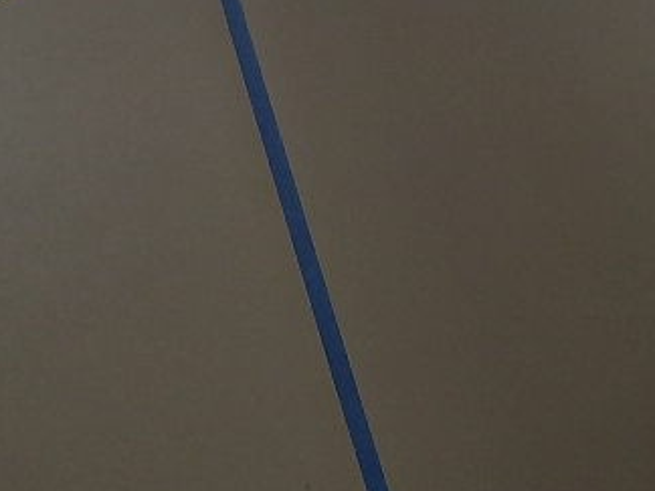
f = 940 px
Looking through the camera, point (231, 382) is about 48.3 centimeters away.
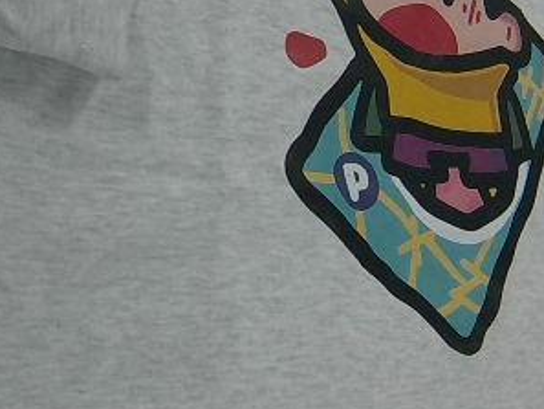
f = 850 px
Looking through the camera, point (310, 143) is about 35.3 centimeters away.
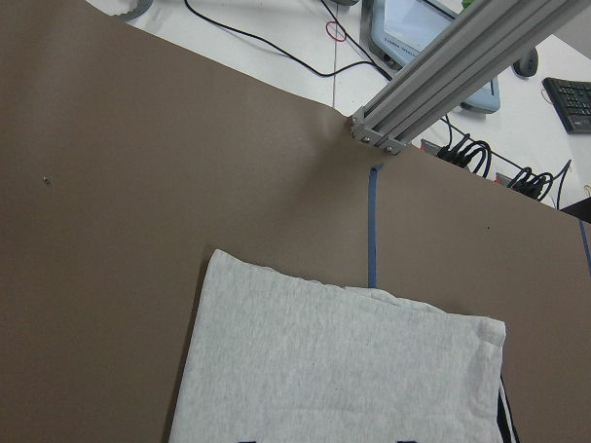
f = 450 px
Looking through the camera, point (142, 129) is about 40.1 centimeters away.
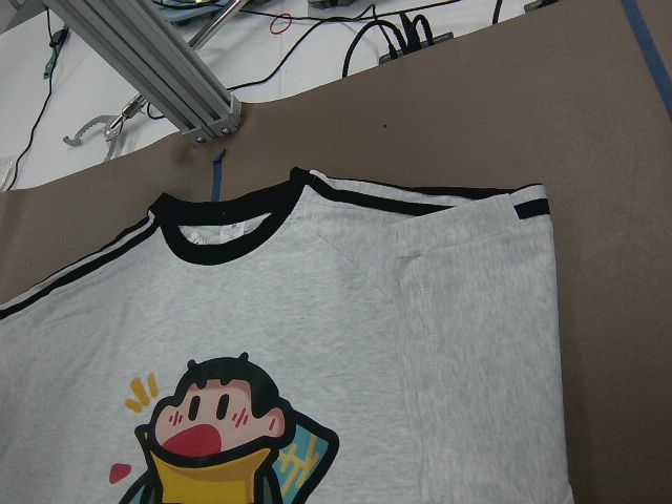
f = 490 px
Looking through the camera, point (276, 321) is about 40.7 centimeters away.
